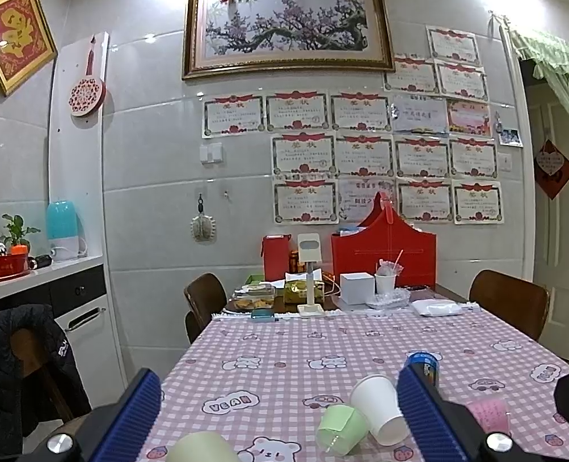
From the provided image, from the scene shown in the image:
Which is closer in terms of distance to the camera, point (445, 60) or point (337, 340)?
point (337, 340)

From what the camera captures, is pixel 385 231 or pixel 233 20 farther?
pixel 233 20

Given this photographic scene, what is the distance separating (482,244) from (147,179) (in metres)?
1.603

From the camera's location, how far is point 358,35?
1.445 m

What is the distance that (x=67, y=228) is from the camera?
1.422 metres

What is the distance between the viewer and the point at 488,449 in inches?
2.44

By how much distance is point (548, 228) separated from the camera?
6.612ft

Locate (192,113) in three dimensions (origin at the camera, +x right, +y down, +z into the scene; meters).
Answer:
(-0.418, -0.552, 1.512)

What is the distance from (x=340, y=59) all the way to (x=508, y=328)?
4.216ft

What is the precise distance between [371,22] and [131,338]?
1954 millimetres

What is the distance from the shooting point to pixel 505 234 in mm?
1477

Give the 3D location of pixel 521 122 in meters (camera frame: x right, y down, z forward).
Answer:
(1.207, -0.602, 1.443)

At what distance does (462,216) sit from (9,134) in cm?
214.5

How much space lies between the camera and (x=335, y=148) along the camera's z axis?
149.5cm

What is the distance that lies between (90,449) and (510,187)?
184.7 centimetres

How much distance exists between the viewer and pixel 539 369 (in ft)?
1.697

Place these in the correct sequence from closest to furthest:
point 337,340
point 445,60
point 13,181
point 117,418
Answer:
point 117,418 < point 337,340 < point 13,181 < point 445,60

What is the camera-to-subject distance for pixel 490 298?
1.081 m

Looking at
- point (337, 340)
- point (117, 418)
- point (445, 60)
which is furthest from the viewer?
point (445, 60)

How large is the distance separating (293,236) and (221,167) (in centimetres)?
44.2

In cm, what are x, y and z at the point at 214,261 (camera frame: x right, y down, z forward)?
(-31.4, 13.4, 153.9)

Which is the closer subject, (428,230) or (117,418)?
(117,418)

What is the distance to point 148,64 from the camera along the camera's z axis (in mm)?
1506
